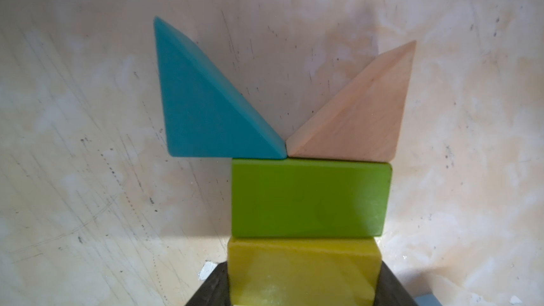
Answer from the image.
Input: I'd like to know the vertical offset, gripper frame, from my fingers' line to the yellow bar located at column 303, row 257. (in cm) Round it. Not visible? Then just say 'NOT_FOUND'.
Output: Up 2 centimetres.
